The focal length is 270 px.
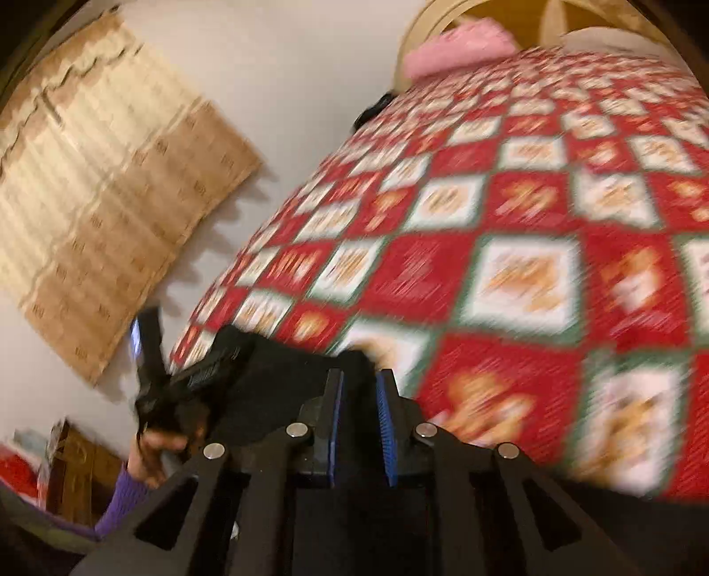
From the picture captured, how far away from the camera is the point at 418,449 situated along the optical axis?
0.242ft

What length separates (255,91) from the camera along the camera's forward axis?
123.7 cm

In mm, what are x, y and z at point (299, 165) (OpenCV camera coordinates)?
(-372, -885, 1555)

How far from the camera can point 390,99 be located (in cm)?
135.6

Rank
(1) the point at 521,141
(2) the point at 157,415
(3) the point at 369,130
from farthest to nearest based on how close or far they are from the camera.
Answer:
(3) the point at 369,130 → (1) the point at 521,141 → (2) the point at 157,415

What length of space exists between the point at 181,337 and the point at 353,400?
54.0cm

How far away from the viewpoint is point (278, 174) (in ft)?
4.837

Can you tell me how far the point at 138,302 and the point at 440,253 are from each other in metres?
1.373

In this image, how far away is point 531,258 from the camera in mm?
163

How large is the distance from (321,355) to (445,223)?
164 mm

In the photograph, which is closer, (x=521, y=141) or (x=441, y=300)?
(x=441, y=300)

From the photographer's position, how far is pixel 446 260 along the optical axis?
0.211 m

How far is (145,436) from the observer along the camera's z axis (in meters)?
0.168

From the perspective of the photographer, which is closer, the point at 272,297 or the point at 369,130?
the point at 272,297

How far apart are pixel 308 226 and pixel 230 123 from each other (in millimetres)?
1345

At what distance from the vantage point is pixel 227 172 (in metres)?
1.195

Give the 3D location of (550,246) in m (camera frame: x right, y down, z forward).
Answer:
(0.138, -0.042, 0.157)

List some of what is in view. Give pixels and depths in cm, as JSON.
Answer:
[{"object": "black pants", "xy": [284, 381], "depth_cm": 23.2}, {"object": "quilt", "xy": [523, 231], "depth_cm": 18.0}]
